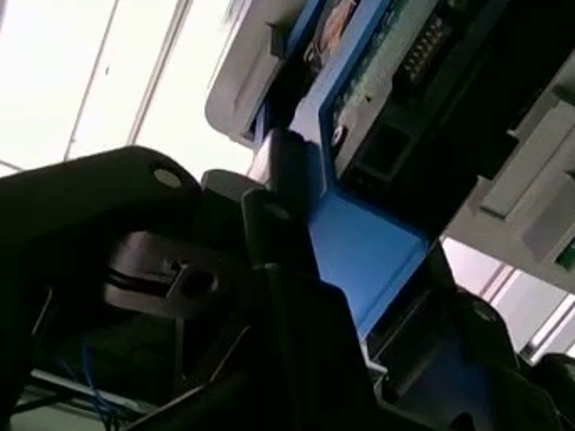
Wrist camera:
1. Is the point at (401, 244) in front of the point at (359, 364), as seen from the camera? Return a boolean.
False
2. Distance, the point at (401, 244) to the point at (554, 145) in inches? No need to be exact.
It's about 7 inches.
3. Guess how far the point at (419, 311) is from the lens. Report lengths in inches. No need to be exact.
Looks like 5 inches.
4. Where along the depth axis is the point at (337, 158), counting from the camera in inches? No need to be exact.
5 inches from the camera.
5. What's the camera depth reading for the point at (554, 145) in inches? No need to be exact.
Somewhere near 10 inches.
